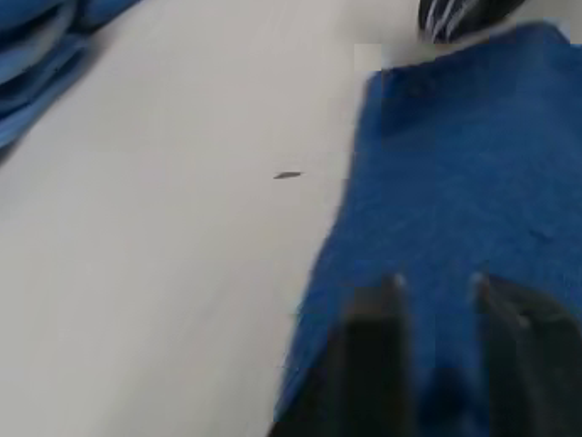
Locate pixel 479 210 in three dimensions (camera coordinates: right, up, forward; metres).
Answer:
(0.041, 0.002, 0.143)

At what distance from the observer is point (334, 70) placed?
0.219 m

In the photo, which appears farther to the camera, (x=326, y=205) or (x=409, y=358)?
(x=326, y=205)

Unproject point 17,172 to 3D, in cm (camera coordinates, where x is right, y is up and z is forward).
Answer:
(-7.2, 1.2, 19.0)

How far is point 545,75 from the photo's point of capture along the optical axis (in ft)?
0.576

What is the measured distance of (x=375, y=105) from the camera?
0.197 m

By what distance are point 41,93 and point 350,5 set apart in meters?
0.112

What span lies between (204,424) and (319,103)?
0.109 meters

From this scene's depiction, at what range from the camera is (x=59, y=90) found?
8.47 inches

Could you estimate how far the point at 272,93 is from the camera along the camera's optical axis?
211mm

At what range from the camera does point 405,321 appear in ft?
0.262

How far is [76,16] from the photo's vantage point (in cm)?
22.2

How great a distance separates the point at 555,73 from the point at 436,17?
0.044 m

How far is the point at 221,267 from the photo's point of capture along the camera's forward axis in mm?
159

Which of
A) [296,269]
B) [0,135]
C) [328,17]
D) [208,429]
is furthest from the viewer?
[328,17]

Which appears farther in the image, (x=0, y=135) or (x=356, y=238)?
(x=0, y=135)

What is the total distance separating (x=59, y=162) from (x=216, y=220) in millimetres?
51

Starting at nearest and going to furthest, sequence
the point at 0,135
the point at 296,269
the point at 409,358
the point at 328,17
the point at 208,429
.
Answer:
1. the point at 409,358
2. the point at 208,429
3. the point at 296,269
4. the point at 0,135
5. the point at 328,17

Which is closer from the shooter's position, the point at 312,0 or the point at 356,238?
the point at 356,238

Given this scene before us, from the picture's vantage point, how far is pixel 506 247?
13.6 cm

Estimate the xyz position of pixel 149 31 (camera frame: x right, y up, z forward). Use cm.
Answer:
(-4.9, 6.5, 24.2)

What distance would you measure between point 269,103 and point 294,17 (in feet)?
0.176
